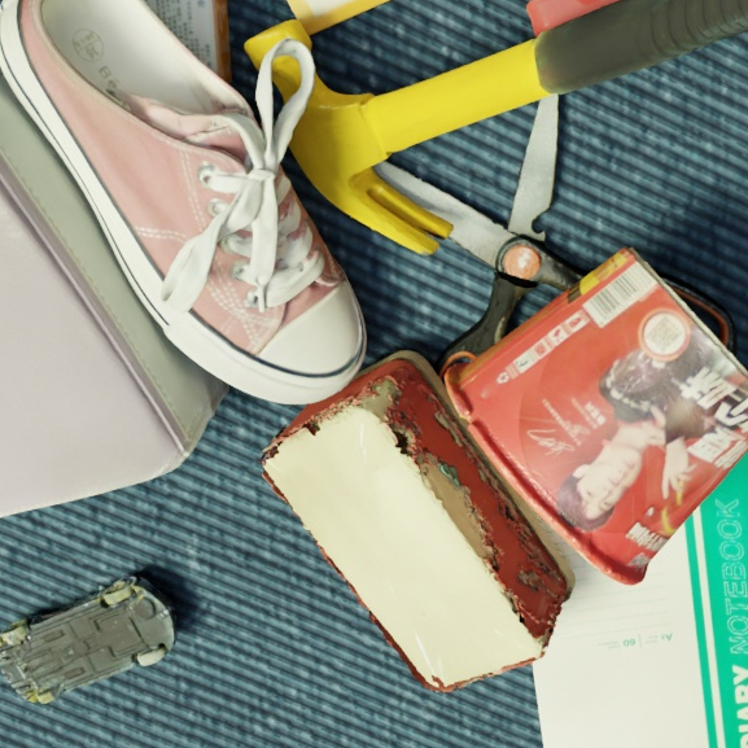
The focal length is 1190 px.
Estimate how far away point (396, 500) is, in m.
0.580
